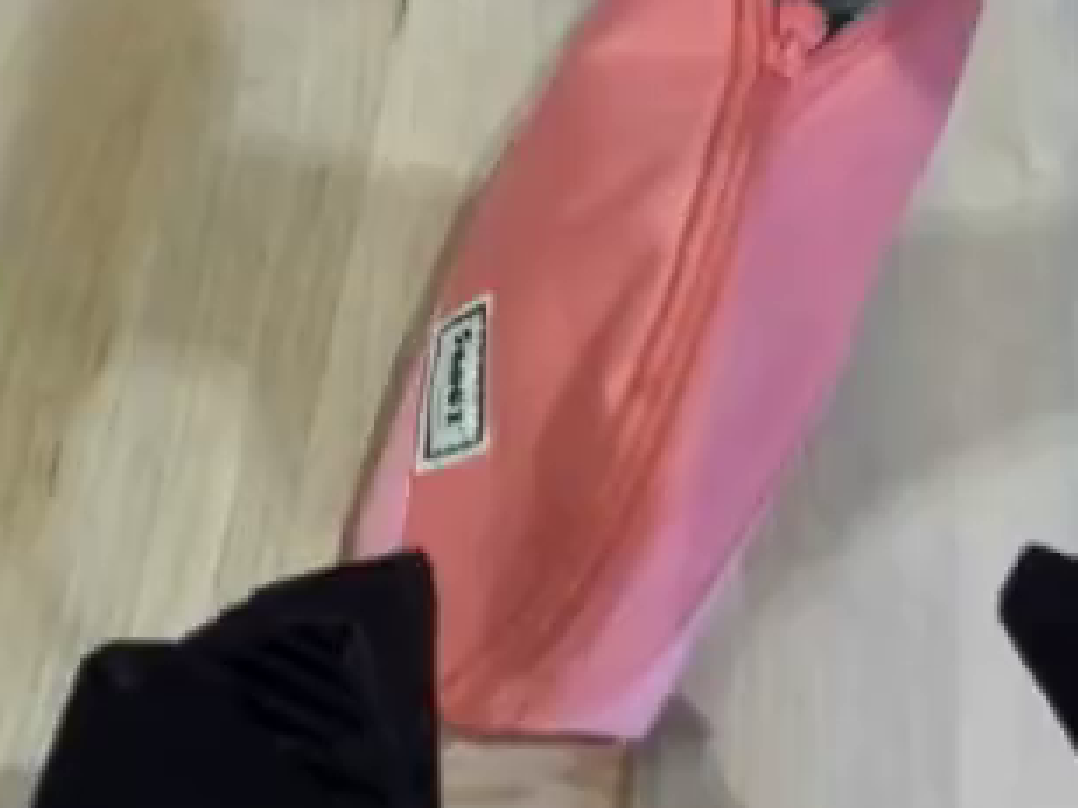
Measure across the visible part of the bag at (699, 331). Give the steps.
Real size ≈ 9.9 cm
Opposite edges: (462, 225), (832, 391)
Apparent size = √((832 − 462)² + (391 − 225)²) = 406 px
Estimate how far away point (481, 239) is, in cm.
29.0
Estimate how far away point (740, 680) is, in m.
0.318
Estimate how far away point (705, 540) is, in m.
0.271
